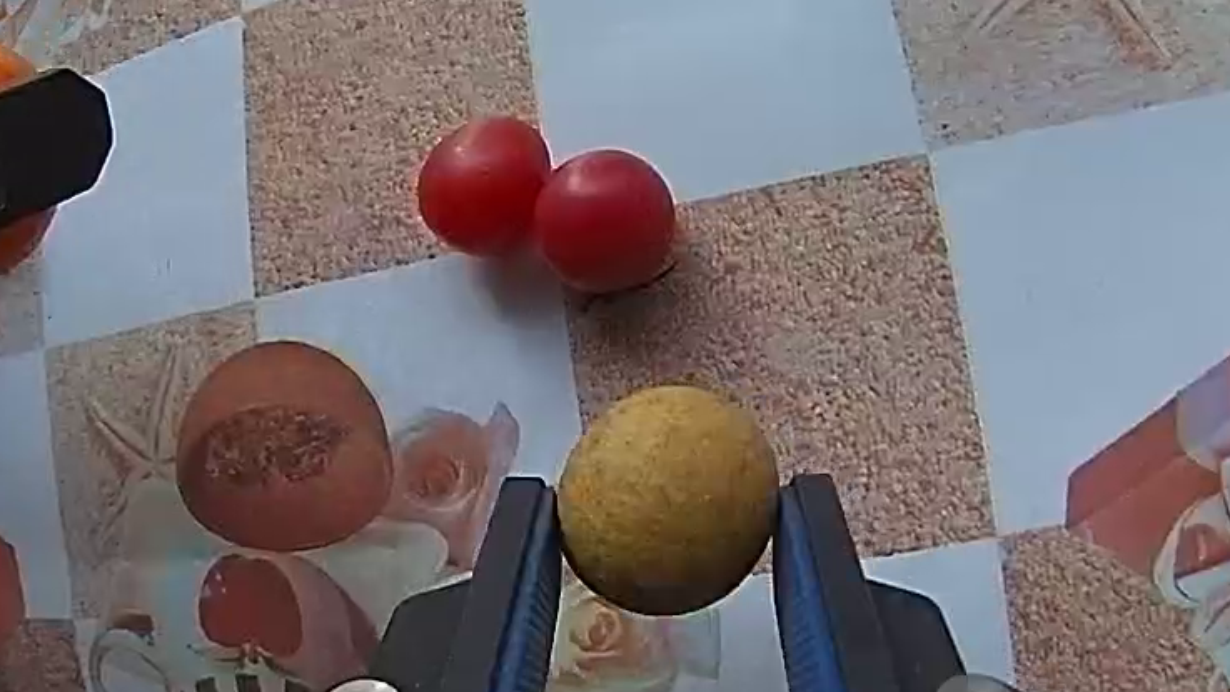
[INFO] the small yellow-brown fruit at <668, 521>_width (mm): 25
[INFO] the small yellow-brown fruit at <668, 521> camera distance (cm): 11
